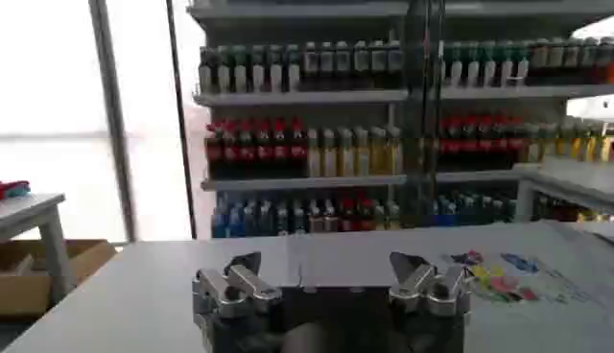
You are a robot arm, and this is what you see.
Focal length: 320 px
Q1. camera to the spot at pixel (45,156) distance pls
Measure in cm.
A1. 195 centimeters

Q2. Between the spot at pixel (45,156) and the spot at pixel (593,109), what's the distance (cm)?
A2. 314 centimeters

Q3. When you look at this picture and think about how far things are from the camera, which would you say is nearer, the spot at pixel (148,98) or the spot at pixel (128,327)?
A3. the spot at pixel (128,327)

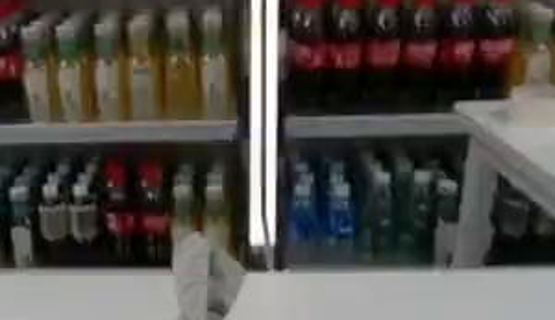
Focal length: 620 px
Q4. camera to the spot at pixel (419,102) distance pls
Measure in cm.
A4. 129 centimeters

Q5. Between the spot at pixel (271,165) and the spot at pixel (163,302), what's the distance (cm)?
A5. 70 centimeters

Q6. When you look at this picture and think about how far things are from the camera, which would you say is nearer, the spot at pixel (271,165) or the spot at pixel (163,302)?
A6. the spot at pixel (163,302)

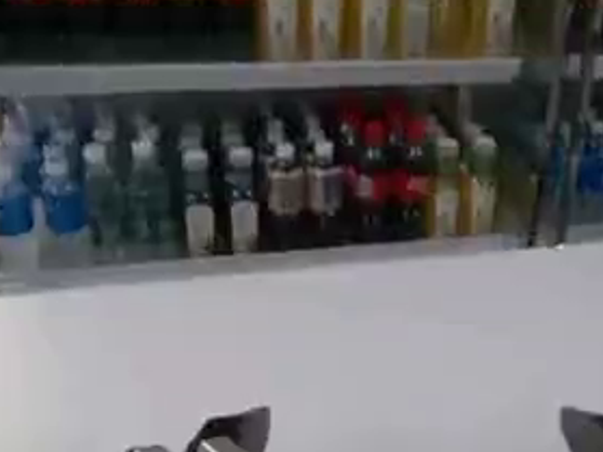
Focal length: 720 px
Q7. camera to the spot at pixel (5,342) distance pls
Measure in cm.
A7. 37 centimeters

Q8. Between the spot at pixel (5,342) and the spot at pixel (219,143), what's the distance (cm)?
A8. 91 centimeters

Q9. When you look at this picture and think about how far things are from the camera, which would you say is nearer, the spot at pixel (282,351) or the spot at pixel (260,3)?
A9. the spot at pixel (282,351)

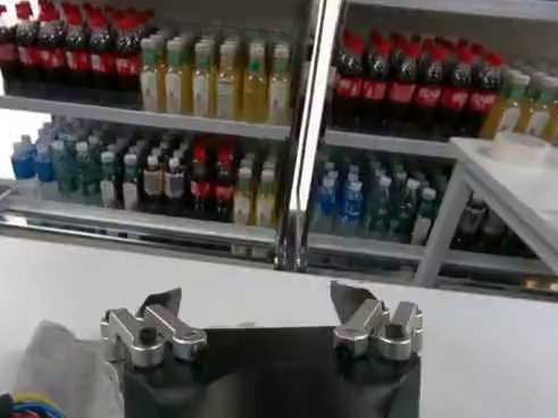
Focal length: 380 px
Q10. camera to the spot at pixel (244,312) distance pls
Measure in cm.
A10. 32 centimeters

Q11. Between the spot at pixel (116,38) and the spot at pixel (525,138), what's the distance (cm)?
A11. 103 centimeters

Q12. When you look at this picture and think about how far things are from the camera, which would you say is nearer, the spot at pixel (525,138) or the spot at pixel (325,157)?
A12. the spot at pixel (525,138)

